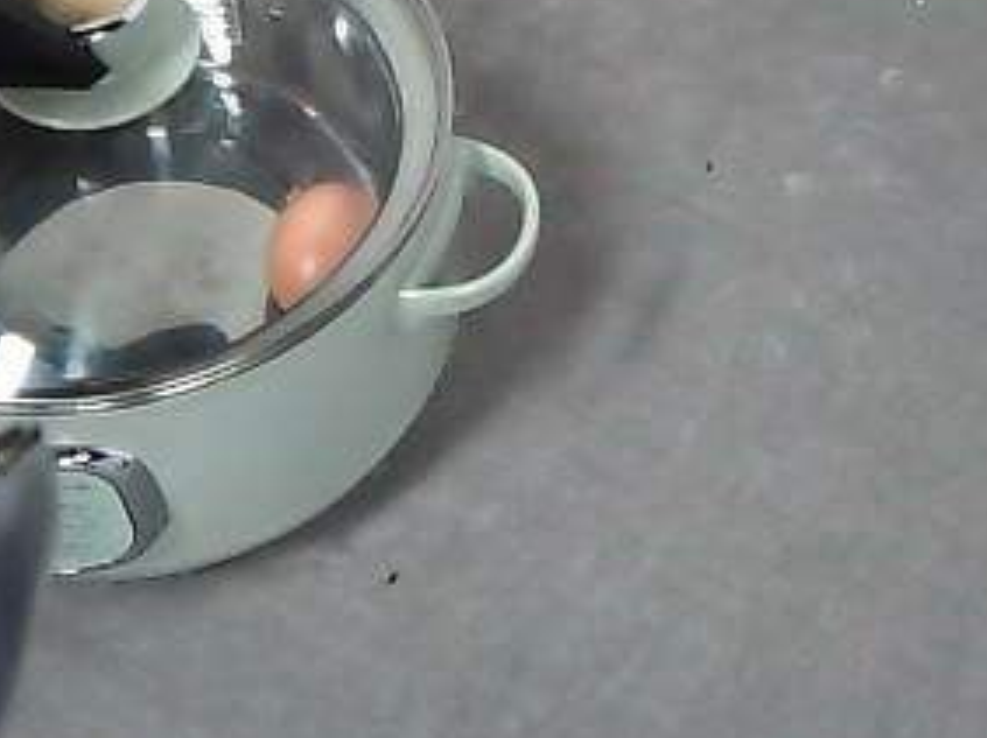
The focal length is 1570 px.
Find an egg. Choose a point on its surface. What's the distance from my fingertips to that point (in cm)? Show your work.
Where the fingertips would meet: pixel (565, 466), depth ≈ 13.4 cm
Egg: pixel (323, 222), depth ≈ 58.1 cm
Ahead = object depth − fingertip depth = 58.1 − 13.4 = 44.7 cm
Right of the fingertips ≈ -9.0 cm
Down from the fingertips ≈ -0.4 cm
Total distance = √(ahead² + right² + down²) = √(44.7² + (-9.0)² + (-0.4)²) = 45.6 cm
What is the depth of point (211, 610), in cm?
56.7
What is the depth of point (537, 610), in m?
0.574
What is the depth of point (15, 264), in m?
0.632
